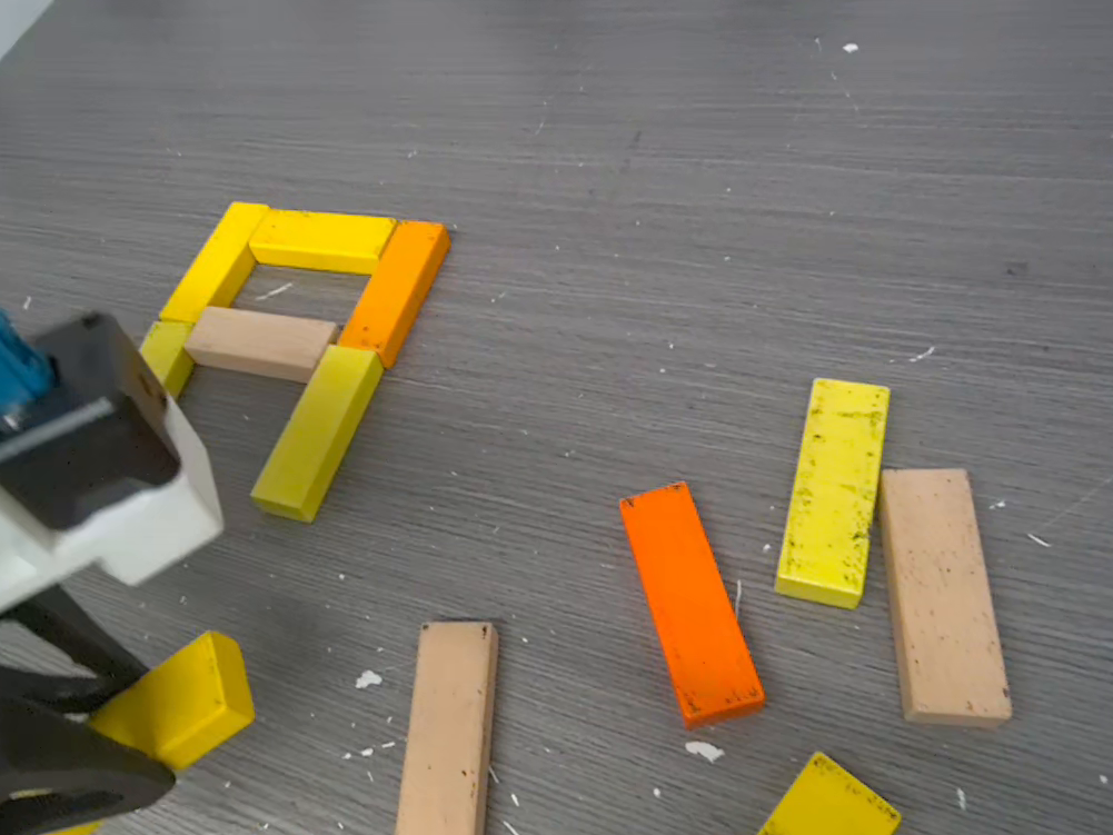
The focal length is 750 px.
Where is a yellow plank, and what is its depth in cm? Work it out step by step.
Pixel: (292, 486)
Endpoints: (278, 514), (357, 348)
Size in pixels = √((357 - 278)² + (514 - 348)²) = 184 px
True size ≈ 8.8 cm
Depth = focal length × true size / size in pixels = 750 × 8.8 / 184 = 35.9 cm
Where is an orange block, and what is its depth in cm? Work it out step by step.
Pixel: (678, 569)
Endpoints: (657, 489), (727, 718)
Size in pixels = √((727 - 657)² + (718 - 489)²) = 239 px
True size ≈ 8.7 cm
Depth = focal length × true size / size in pixels = 750 × 8.7 / 239 = 27.3 cm
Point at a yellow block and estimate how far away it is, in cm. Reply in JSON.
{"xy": [826, 833], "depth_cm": 23.4}
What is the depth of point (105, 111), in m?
0.583
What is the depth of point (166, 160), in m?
0.526
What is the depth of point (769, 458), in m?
0.310
